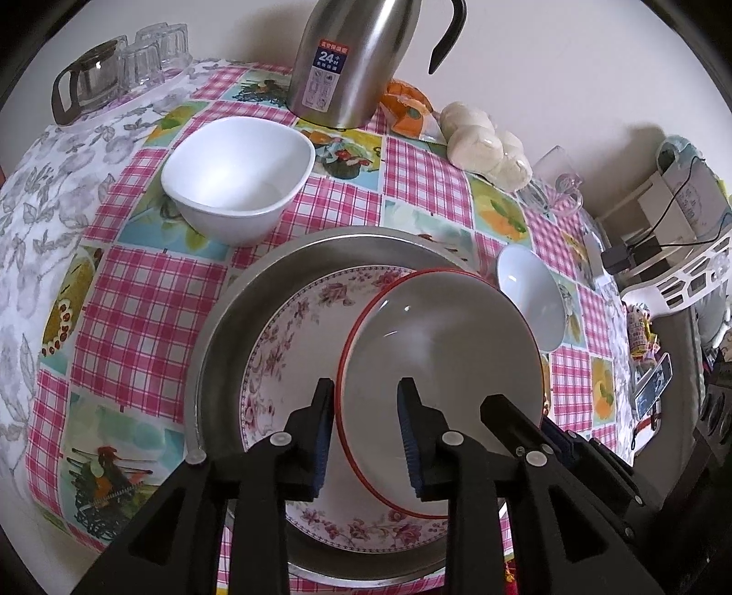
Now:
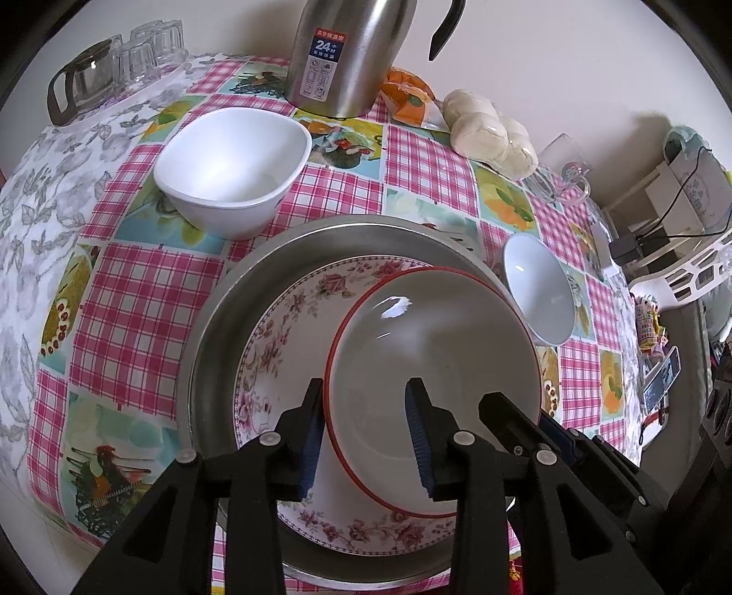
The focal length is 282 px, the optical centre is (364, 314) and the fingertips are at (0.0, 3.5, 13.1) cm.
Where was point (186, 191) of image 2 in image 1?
[192, 197]
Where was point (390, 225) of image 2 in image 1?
[389, 237]
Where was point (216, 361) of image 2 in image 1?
[222, 364]
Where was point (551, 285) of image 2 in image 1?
[543, 294]
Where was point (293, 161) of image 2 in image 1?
[297, 172]
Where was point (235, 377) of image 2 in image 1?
[241, 380]
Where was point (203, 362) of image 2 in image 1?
[210, 365]
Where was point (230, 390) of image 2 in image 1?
[236, 392]
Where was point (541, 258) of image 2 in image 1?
[534, 268]
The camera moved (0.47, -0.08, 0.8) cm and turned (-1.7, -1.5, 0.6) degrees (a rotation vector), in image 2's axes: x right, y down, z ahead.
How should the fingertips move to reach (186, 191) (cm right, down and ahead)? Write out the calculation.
Match in image 1: (192, 197)
Lens distortion: too large to triangulate
Depth ≈ 17.8 cm
Right of the camera ≈ -14.4 cm
Down from the camera ≈ -10.0 cm
Offset = (right, down, depth) − fingertips = (-14.4, -10.0, 17.8) − (0.0, 3.5, 13.1) = (-14.4, -13.5, 4.7) cm
Between the fingers? no
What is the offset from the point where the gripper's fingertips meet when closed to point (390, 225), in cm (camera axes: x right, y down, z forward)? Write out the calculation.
Match in image 1: (389, 237)
Lens distortion: small
With the camera's turn undone = (389, 237) rotated by (1.7, 1.5, -0.6) degrees = (396, 227)
Shift in x = 396 − 390 = 6 px, too small to triangulate
Depth ≈ 17.3 cm
Right of the camera ≈ 1.6 cm
Down from the camera ≈ -5.7 cm
Offset = (right, down, depth) − fingertips = (1.6, -5.7, 17.3) − (0.0, 3.5, 13.1) = (1.6, -9.2, 4.2) cm
Between the fingers? no
